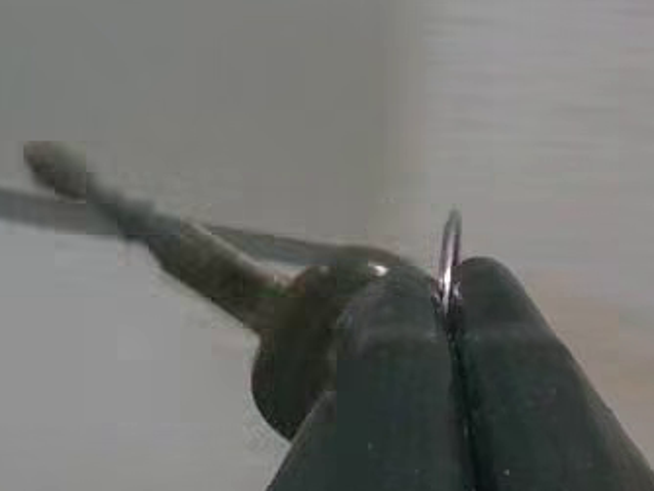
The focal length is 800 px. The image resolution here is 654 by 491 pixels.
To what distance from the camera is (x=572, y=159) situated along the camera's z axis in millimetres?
212

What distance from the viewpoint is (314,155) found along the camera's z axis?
0.233 metres

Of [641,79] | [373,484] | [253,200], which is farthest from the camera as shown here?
[253,200]

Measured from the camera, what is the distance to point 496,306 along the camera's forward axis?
82 millimetres

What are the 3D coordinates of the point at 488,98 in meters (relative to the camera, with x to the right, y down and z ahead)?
(0.044, -0.040, 0.214)

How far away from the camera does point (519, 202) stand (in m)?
0.219

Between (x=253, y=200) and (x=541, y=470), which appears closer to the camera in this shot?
(x=541, y=470)

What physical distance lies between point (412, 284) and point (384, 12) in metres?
0.143

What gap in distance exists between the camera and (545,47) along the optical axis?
205 mm

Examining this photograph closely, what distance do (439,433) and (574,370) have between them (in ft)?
0.054

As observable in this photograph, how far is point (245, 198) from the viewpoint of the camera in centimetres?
24.3

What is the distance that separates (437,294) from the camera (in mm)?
89

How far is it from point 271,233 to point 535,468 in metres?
0.186

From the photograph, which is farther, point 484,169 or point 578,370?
point 484,169

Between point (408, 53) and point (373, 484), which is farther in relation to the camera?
point (408, 53)

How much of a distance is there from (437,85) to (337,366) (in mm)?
155

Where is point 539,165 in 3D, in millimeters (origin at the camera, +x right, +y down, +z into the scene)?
(58, -22, 215)

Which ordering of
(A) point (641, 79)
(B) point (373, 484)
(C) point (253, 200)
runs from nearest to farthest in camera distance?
(B) point (373, 484) → (A) point (641, 79) → (C) point (253, 200)

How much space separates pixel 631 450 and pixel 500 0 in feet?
0.531

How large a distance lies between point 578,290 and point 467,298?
0.148 metres

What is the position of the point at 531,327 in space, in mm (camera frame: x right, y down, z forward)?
(20, 8, 78)

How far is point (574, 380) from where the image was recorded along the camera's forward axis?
2.77 inches

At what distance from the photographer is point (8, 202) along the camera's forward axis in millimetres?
280
